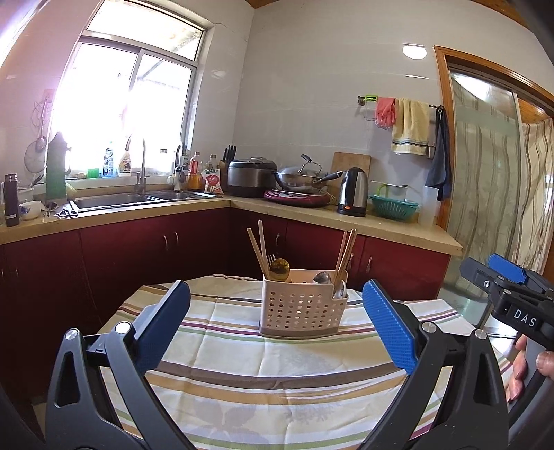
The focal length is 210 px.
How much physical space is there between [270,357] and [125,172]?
1.332 metres

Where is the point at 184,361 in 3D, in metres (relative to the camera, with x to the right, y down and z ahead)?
(-0.173, 0.257, 0.309)

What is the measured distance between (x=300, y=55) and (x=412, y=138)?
1.137 meters

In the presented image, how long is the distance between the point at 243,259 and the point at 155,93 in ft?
4.477

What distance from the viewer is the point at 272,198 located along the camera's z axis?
1134mm

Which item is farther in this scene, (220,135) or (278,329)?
(220,135)

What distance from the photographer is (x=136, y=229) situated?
2.257ft

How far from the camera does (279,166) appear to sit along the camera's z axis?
1.601m

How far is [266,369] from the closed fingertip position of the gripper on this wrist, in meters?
0.306

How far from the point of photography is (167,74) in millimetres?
1189

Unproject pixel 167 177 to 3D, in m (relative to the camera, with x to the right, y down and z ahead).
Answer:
(-0.754, -0.313, 1.299)

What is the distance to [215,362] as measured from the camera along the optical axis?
1.063ft

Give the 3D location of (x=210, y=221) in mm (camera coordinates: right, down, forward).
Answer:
(-335, -11, 1029)

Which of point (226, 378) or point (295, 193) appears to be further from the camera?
point (295, 193)

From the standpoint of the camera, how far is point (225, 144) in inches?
69.16

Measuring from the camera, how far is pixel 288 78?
4.747 ft

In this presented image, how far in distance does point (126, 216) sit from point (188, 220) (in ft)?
1.035

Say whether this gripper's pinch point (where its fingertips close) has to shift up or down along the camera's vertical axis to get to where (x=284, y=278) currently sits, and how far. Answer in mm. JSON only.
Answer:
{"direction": "down", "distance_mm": 68}

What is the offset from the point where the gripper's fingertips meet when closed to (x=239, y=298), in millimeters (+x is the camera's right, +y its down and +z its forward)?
(-109, 179, 448)

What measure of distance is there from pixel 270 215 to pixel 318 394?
81.1cm

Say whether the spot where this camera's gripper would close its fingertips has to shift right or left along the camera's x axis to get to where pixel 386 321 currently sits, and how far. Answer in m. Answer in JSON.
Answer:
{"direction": "right", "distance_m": 0.052}

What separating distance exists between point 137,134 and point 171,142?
17.65 inches

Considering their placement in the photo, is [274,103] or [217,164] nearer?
[217,164]

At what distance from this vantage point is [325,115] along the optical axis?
53.26 inches

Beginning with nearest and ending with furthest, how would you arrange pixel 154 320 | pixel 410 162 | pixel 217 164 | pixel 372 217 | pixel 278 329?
pixel 154 320
pixel 278 329
pixel 372 217
pixel 410 162
pixel 217 164

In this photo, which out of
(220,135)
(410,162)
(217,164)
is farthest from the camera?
(220,135)

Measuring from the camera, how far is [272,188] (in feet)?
4.300
